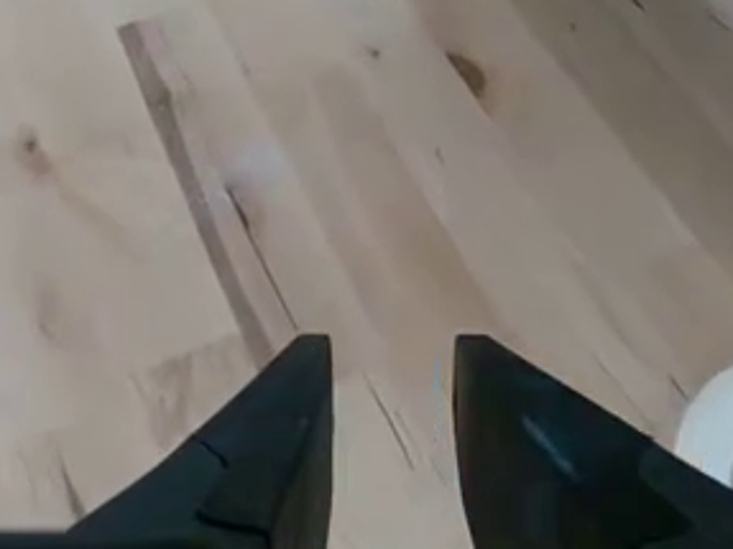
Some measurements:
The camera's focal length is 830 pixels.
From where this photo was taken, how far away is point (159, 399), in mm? About 278 mm
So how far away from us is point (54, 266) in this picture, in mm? About 300 mm
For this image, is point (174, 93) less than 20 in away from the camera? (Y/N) Y
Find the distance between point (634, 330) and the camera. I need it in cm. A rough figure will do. About 30 cm
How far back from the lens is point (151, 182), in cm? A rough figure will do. About 32 cm
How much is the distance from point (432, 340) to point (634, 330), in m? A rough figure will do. About 0.07 m
